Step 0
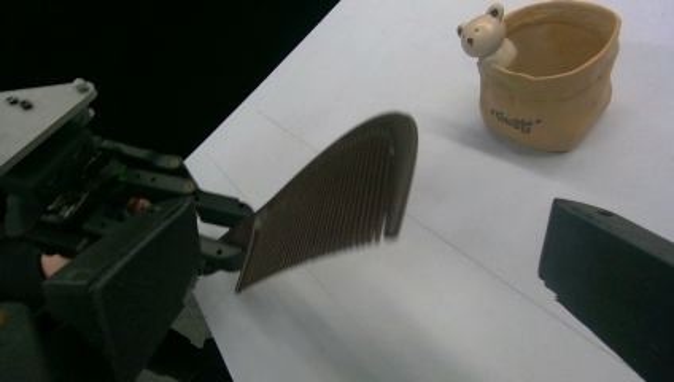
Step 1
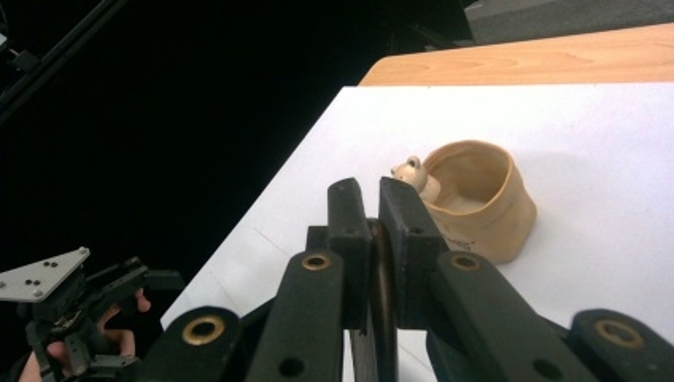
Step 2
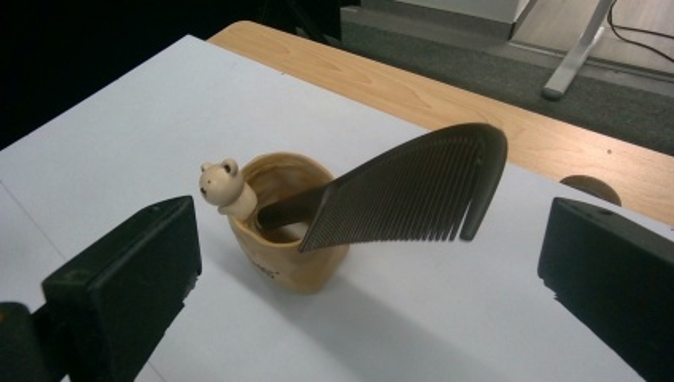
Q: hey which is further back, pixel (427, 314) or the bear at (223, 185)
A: pixel (427, 314)
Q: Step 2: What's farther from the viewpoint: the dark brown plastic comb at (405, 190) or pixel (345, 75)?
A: pixel (345, 75)
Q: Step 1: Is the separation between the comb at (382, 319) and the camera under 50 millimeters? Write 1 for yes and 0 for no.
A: 0
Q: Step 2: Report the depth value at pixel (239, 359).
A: 235 millimeters
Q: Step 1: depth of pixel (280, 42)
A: 1205 millimeters
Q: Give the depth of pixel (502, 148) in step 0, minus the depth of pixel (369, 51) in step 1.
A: -1176 millimeters
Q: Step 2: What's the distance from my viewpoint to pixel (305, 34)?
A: 1489 millimeters
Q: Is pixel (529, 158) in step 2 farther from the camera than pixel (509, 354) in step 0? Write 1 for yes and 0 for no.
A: 1
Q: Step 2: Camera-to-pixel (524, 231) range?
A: 266 millimeters
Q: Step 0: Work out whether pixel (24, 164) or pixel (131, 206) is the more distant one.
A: pixel (131, 206)
